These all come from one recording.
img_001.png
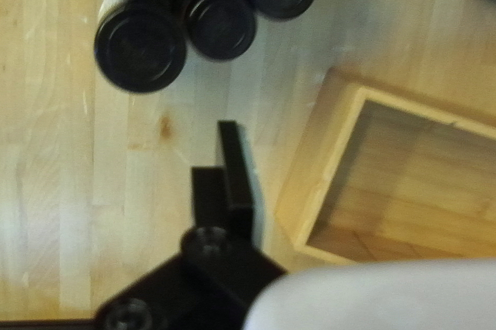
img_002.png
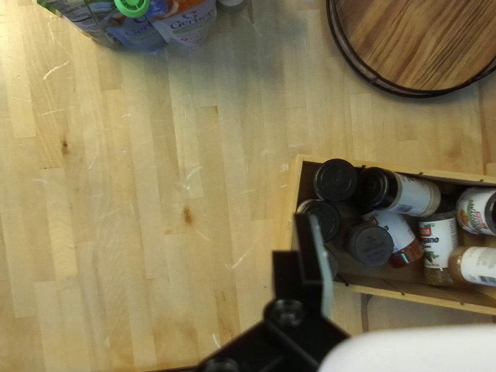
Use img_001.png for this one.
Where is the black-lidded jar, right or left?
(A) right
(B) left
B
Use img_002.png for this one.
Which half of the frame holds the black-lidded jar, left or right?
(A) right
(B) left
A
